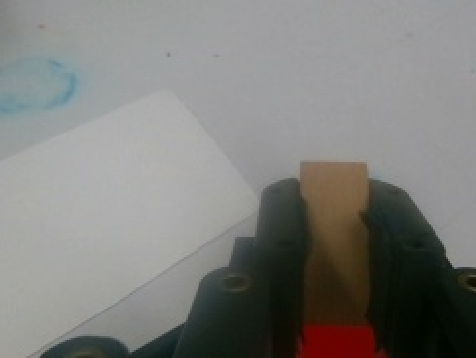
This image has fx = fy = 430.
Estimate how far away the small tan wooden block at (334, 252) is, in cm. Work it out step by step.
Actual span ~ 4.0 cm
Endpoints: (334, 163), (334, 323)
Apparent span = 323 - 163 = 160 px
Depth = focal length * actual span / apparent span = 430 * 4.0 / 160 = 10.8 cm
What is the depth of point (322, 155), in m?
0.253
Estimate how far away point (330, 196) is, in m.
0.104
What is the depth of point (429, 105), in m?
0.283
